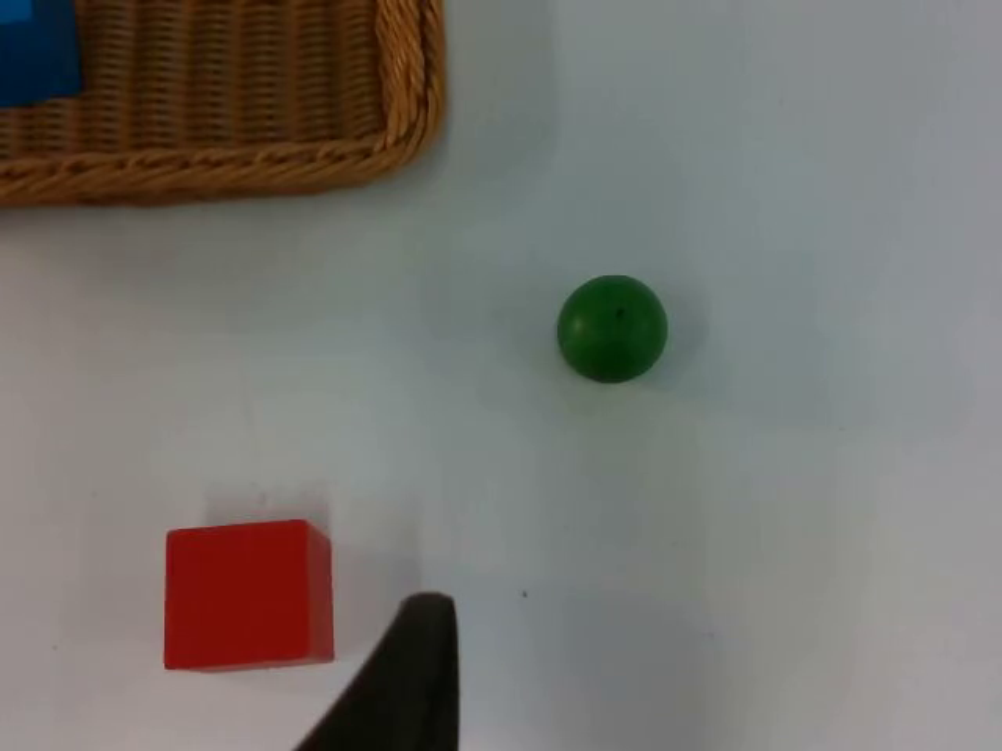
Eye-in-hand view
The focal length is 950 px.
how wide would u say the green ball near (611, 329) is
I'd say 4.4 cm.
